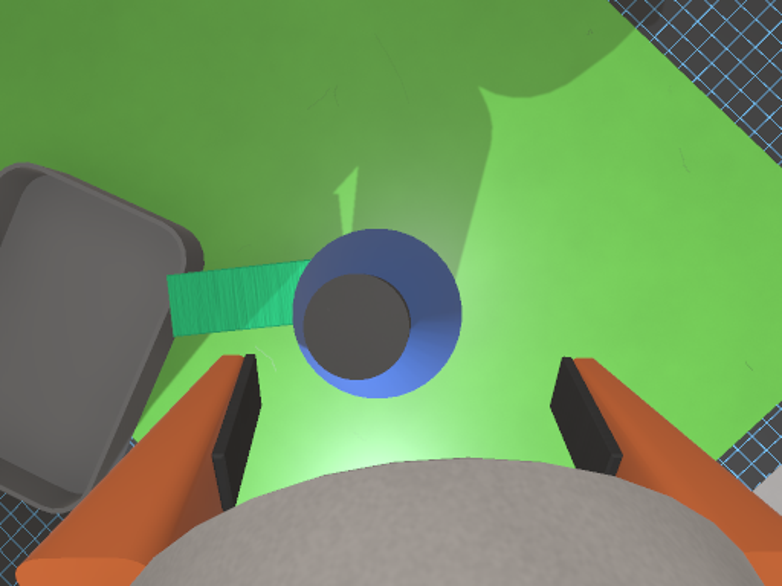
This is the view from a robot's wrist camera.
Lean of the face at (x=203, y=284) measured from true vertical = 90 deg
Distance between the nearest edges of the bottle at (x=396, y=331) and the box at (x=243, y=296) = 0.2 in
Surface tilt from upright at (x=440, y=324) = 28 deg
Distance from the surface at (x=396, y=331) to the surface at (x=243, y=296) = 6.3 in
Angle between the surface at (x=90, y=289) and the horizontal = 0 deg
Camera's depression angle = 86 deg
